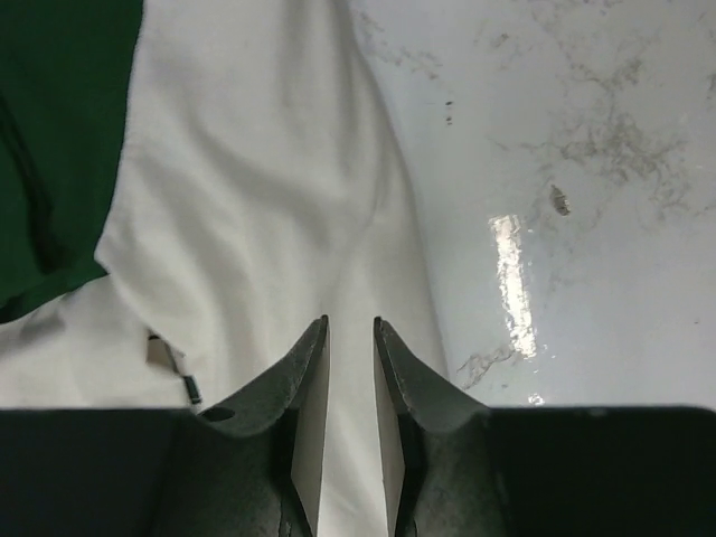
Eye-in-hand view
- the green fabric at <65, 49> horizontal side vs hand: left
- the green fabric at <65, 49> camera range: 185 millimeters
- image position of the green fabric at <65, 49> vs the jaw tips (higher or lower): higher
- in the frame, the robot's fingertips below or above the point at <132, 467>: above
